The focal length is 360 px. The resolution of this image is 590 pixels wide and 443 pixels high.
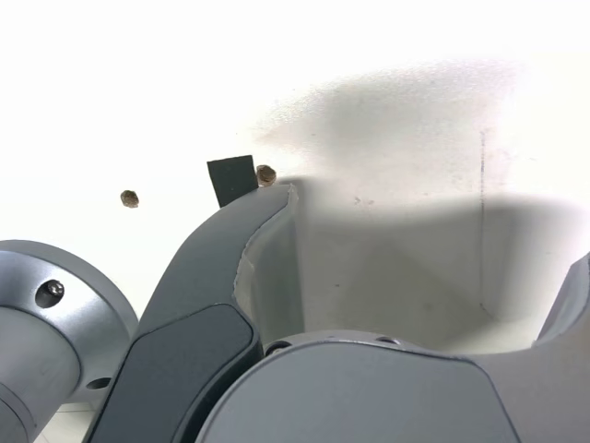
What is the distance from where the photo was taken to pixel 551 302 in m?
0.167

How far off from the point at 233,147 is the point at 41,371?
13.7cm

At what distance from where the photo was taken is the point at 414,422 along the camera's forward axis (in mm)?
50

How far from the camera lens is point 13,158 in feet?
0.523

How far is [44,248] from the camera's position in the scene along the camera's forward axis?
17.7cm

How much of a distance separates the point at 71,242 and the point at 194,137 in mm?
87

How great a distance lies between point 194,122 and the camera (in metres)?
0.145

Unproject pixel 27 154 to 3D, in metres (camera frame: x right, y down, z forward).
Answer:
(-0.118, -0.030, 0.158)

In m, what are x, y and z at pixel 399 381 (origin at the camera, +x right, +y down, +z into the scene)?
(0.016, 0.024, 0.055)

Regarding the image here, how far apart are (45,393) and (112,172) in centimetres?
10.7

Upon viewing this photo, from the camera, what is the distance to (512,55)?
125mm

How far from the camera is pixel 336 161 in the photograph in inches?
5.80

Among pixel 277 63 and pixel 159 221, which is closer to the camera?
pixel 277 63

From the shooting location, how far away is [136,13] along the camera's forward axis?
0.426 ft

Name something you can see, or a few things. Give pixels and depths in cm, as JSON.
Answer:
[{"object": "black strip", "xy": [231, 180], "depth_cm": 15.5}]

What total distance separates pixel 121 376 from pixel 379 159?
11.7 cm

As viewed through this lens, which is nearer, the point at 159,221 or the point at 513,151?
the point at 513,151

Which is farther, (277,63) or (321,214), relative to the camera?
(321,214)
